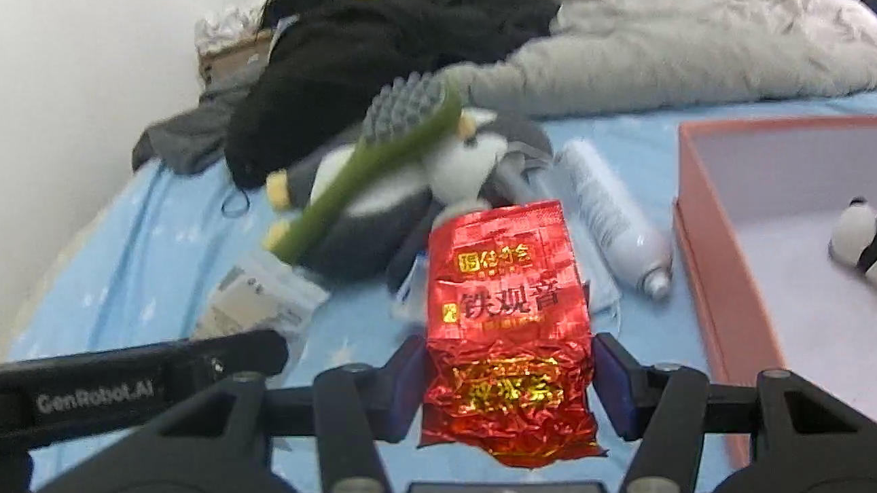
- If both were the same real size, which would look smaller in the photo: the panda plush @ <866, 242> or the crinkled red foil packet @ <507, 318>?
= the panda plush
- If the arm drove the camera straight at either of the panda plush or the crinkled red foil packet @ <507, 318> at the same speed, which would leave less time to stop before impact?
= the crinkled red foil packet
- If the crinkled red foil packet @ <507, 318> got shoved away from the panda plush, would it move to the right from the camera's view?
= no
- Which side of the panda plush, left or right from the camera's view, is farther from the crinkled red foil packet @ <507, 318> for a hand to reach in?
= right
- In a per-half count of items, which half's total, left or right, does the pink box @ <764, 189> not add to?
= left
